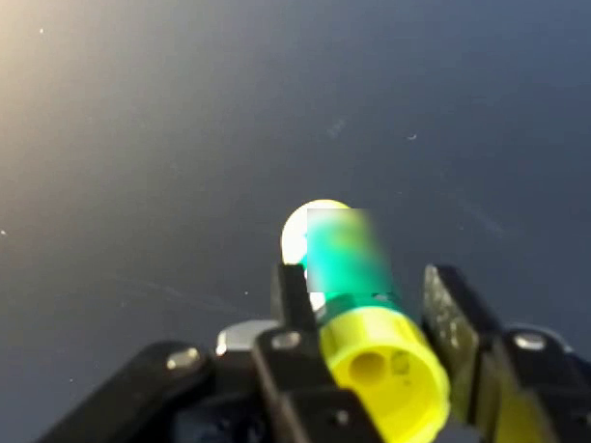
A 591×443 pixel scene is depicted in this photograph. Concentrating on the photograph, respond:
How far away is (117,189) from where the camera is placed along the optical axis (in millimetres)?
378

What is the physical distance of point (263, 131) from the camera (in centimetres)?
36.8

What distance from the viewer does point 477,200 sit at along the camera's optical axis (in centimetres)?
37.8

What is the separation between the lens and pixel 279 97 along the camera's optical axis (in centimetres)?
36.3

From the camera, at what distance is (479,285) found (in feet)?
1.286

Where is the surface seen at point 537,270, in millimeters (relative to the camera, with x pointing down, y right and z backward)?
(26, 128, -389)

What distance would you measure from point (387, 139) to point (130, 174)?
0.448ft

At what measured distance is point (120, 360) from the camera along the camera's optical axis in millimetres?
410

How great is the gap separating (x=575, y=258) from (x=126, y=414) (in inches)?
13.07

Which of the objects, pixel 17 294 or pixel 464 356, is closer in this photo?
pixel 464 356

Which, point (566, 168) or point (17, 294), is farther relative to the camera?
point (17, 294)

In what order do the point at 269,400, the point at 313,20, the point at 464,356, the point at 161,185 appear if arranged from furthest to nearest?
the point at 161,185, the point at 313,20, the point at 464,356, the point at 269,400

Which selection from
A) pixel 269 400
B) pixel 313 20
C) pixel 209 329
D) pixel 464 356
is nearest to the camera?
pixel 269 400

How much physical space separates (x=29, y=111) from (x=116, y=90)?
0.160 feet

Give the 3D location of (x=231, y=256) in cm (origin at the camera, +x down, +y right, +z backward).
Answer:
(1.9, -3.6, -38.9)

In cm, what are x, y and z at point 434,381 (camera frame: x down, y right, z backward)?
(3.4, 2.9, -15.1)

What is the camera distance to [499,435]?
129mm

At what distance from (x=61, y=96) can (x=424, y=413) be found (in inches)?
10.97

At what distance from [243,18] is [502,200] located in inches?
6.39

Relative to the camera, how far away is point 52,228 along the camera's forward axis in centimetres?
38.4

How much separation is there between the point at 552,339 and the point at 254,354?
0.055m

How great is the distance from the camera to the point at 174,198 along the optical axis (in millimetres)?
379
